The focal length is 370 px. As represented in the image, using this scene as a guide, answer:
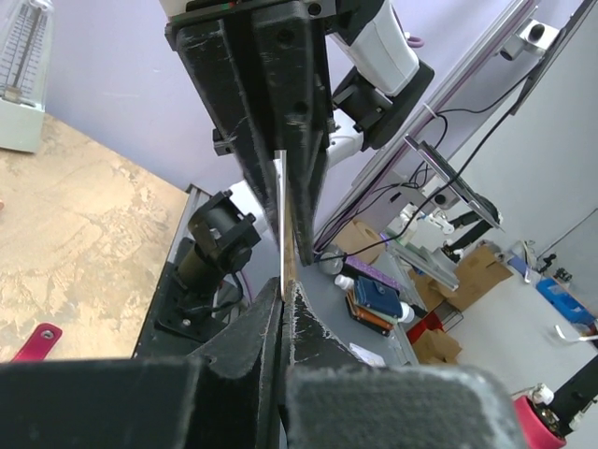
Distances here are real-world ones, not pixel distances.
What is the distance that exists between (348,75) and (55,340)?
44.9cm

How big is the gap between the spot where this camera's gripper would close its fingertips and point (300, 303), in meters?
0.034

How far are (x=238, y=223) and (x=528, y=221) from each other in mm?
2848

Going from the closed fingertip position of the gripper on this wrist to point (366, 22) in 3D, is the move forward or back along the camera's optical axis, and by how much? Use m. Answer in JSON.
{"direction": "forward", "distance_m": 0.138}

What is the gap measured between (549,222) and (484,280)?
65.7 cm

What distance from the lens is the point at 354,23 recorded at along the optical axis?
0.907 feet

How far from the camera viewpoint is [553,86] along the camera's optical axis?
2196 mm

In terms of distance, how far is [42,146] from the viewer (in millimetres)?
562

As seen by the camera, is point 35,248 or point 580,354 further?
point 580,354

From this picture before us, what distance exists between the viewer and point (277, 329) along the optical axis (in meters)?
0.094

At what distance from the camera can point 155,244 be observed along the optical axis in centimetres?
56.1

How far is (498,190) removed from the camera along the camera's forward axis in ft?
8.324

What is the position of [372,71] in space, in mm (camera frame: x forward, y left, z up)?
(389, -72, 167)

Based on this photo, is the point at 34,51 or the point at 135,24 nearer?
the point at 34,51

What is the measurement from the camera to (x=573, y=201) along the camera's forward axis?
8.715ft

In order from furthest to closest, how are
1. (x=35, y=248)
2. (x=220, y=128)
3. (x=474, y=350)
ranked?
(x=474, y=350), (x=35, y=248), (x=220, y=128)

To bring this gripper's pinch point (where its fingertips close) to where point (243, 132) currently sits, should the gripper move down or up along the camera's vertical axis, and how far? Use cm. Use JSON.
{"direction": "up", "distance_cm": 7.1}

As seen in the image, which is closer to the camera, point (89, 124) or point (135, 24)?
point (135, 24)

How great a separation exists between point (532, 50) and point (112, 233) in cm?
78.9

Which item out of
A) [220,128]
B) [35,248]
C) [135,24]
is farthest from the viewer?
[135,24]

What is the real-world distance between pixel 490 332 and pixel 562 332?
46.4 cm

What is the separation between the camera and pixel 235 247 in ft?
1.504

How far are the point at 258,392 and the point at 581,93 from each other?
2905 mm

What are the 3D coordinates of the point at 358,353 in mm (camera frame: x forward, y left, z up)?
(677, -99, -233)

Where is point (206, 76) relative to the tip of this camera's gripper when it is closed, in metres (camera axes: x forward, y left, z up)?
(0.014, 0.036, 0.092)

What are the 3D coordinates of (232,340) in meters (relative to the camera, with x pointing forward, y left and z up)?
(0.085, 0.017, -0.027)

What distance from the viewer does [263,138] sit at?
0.179 meters
